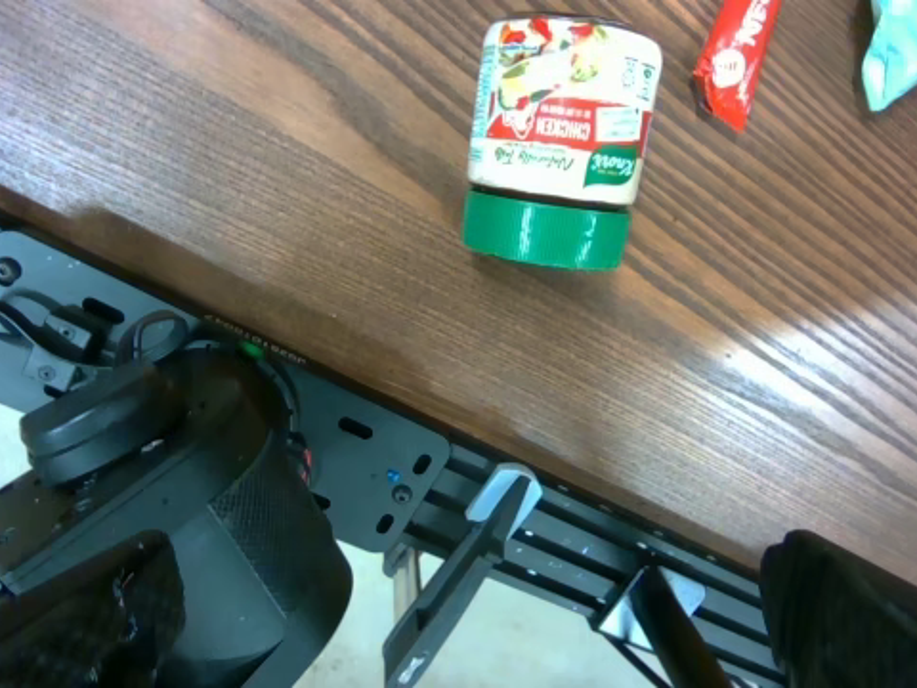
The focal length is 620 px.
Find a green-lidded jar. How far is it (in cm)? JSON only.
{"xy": [570, 67], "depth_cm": 20.6}
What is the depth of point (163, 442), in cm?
14.4
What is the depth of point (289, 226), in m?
0.270
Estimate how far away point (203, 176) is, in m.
0.259
